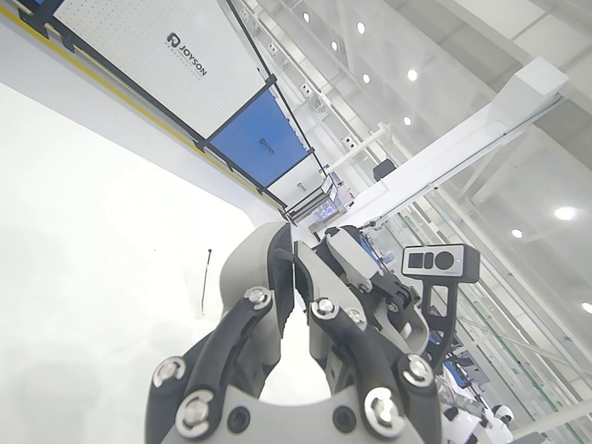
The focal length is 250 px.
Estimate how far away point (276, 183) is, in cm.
346.7
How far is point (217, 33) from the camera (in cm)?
175.7
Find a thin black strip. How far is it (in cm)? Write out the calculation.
Position in the image: (272, 79)
Endpoints: (211, 140), (274, 76)
Span in pixels = sqrt((274 - 211)**2 + (140 - 76)**2) = 90 px
Real span ~ 82.0 cm
Depth = focal length * real span / span in pixels = 250 * 82.0 / 90 = 227.8 cm
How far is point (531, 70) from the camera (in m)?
2.576
